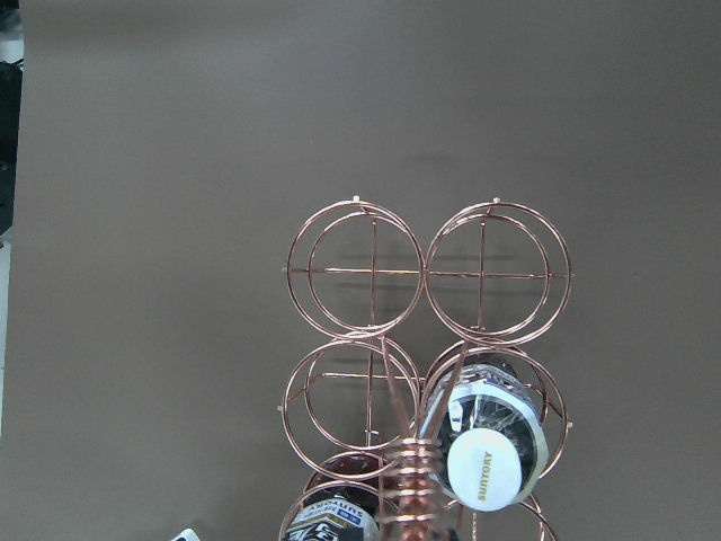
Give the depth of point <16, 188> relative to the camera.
0.493 m
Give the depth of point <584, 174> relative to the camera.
0.439 m
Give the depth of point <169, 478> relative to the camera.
0.472 m
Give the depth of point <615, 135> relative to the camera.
0.436 m
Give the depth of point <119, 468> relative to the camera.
0.477 m
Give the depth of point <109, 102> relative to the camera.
0.485 m
